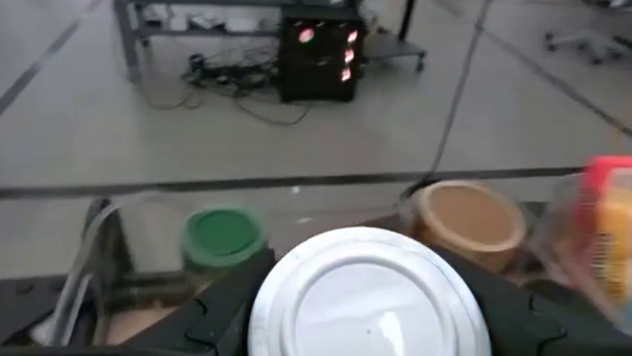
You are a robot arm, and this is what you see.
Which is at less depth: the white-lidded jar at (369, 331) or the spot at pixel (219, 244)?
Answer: white-lidded jar at (369, 331)
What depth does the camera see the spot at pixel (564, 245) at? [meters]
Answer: 0.288
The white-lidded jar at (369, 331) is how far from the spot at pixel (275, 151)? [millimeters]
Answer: 1866
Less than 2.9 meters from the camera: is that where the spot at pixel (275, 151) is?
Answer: yes
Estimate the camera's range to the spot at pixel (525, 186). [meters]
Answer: 1.894
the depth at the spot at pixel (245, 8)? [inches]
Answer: 97.9
